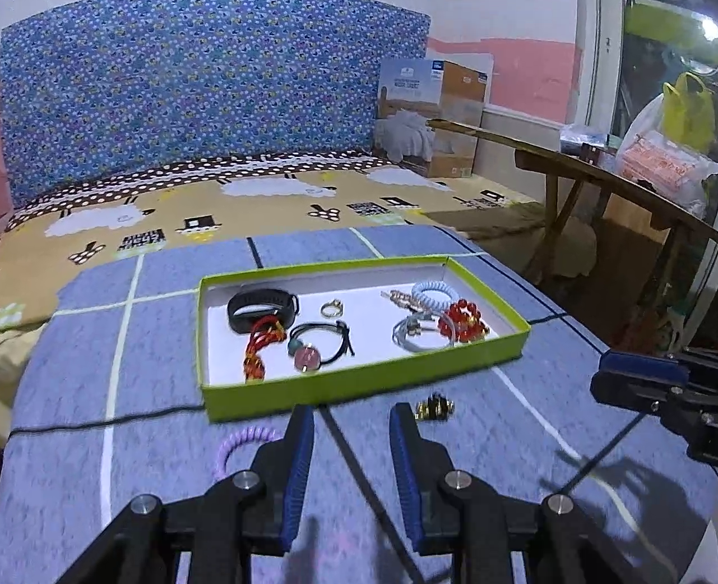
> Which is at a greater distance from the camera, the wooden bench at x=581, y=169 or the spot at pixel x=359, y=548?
the wooden bench at x=581, y=169
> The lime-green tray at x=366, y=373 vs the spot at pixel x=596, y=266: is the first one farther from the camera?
no
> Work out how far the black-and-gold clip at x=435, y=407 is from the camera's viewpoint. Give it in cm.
23.1 cm
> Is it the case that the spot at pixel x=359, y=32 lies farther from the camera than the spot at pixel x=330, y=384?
yes
